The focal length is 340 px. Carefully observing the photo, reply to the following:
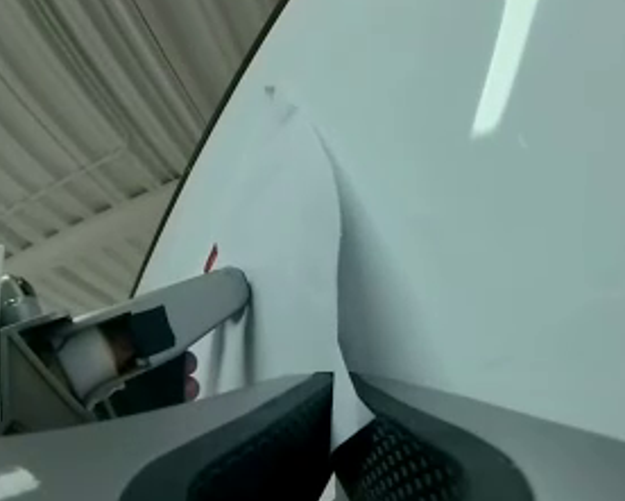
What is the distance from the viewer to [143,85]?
138.7 cm

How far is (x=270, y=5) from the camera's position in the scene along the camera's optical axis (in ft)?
4.034

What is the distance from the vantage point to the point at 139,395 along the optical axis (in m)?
0.167

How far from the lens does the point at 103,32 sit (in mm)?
1149

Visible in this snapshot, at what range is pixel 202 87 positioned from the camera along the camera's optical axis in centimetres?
147.9

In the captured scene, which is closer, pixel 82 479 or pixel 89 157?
pixel 82 479

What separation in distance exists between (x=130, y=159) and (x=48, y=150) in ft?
1.463

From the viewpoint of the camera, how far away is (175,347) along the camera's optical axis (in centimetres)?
14.9

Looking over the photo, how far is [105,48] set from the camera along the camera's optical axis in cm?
120.4

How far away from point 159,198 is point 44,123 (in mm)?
739

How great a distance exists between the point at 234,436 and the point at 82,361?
9.2 cm

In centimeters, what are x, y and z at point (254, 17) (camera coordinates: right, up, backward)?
(-26.1, 99.2, -126.1)

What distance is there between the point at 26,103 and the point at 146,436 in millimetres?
1948

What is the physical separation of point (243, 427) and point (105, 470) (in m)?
0.031

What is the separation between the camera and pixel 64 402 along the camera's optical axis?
0.112 metres

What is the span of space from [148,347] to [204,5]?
151.8 centimetres

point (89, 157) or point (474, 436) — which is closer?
point (474, 436)

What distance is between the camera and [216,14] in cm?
121.8

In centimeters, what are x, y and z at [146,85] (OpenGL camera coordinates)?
(-78.3, 74.7, -139.3)

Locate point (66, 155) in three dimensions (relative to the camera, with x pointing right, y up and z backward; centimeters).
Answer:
(-131.7, 47.5, -157.3)
